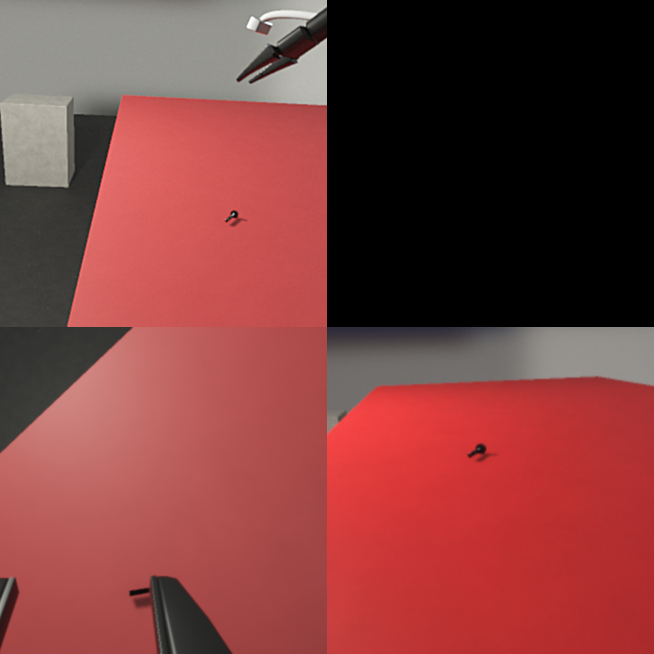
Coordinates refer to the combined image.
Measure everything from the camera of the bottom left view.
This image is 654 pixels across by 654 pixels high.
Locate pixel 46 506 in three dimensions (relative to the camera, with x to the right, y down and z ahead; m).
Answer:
(-0.168, 0.023, 0.415)

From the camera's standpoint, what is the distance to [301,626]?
0.37 metres

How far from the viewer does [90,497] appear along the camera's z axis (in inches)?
16.47

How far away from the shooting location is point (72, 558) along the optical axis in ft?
1.29

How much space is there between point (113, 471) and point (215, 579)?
196 mm

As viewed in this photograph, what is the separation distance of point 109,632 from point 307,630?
230 mm

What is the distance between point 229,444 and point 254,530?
12.3 cm

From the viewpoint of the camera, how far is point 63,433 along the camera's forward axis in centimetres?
44.8

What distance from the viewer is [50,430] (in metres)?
0.45

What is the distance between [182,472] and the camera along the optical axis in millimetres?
428

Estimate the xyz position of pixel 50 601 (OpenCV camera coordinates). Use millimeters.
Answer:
(-148, 145, 378)

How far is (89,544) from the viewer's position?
399 mm

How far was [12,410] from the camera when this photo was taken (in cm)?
155.0

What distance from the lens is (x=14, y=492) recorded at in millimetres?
421

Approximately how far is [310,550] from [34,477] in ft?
1.25

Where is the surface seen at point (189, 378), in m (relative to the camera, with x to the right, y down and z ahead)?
(0.038, -0.171, 0.472)
